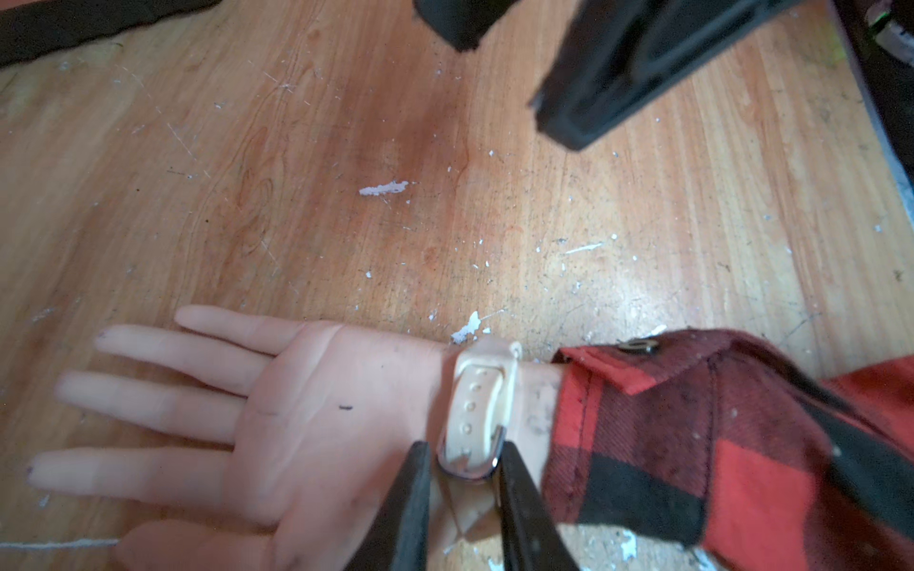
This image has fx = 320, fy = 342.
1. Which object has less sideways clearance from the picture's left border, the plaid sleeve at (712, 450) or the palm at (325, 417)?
the palm
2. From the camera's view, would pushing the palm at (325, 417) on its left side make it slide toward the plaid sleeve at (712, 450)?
yes
